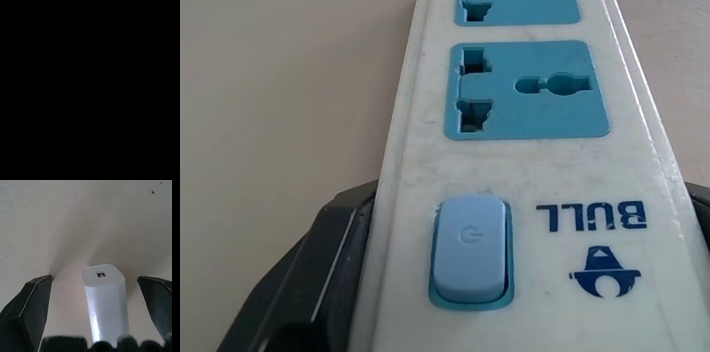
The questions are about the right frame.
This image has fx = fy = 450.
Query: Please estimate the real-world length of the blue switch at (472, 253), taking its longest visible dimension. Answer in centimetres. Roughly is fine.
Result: close to 2 centimetres
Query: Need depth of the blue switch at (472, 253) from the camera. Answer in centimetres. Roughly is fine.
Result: 7 centimetres, roughly.
